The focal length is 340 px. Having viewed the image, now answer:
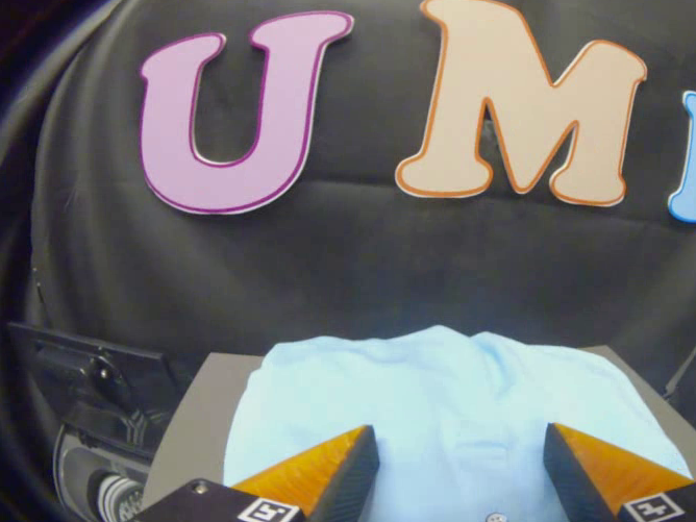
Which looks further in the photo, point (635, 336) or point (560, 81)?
point (635, 336)

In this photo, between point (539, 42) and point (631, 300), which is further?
point (631, 300)

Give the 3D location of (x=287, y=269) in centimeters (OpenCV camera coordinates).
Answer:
(-8.1, 1.1, 44.6)

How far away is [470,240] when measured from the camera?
1.343 ft

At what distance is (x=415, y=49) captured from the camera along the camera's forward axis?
317mm

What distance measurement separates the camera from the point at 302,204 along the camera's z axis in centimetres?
40.8

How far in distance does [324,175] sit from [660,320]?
2.242 ft

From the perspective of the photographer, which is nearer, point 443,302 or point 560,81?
point 560,81

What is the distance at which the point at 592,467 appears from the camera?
0.074 metres

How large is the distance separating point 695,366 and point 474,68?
3.367ft

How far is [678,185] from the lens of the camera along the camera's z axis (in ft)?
1.138

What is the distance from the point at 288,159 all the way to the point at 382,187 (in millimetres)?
119

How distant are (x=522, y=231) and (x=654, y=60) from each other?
1.314 feet

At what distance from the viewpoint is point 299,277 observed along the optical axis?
448 mm

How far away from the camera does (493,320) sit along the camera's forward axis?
462 millimetres

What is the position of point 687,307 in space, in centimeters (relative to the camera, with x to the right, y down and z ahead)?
(68.7, 9.9, 44.1)

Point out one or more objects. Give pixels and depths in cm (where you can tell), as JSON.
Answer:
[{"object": "light blue shirt", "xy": [444, 403]}, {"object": "small square black-and-white marker", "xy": [268, 514], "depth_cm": 6.7}]

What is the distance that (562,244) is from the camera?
403 mm
